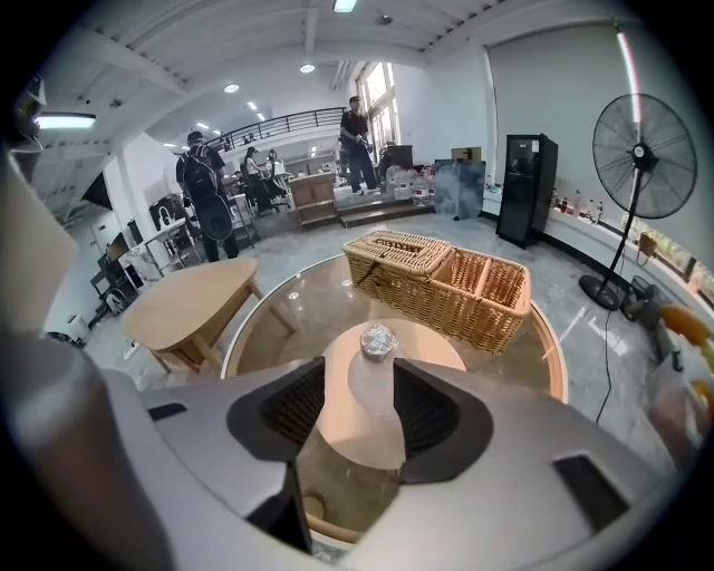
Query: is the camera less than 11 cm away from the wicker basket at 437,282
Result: no
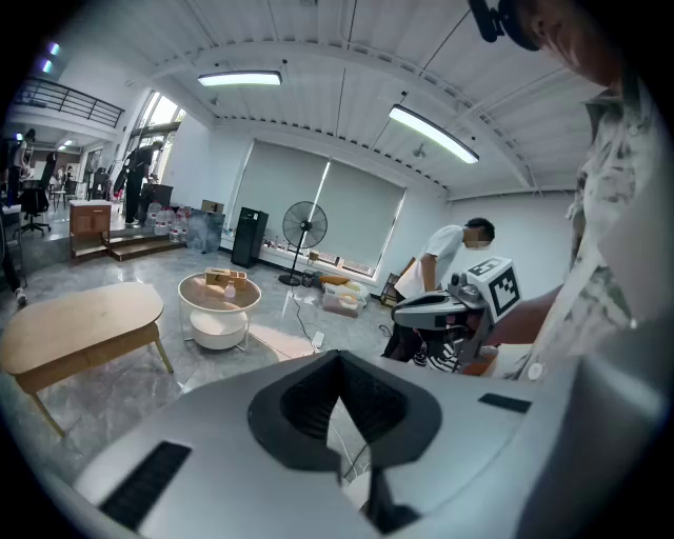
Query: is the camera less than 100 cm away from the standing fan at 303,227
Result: no
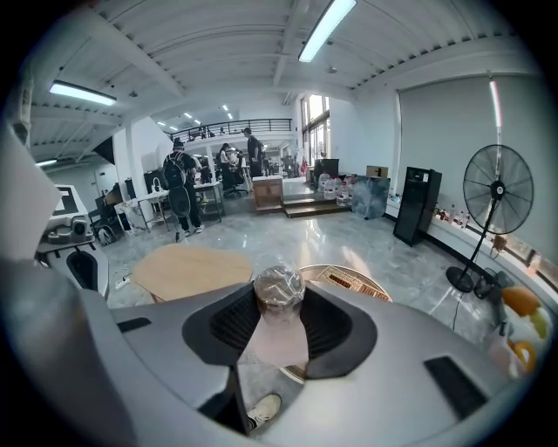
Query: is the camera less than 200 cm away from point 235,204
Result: no
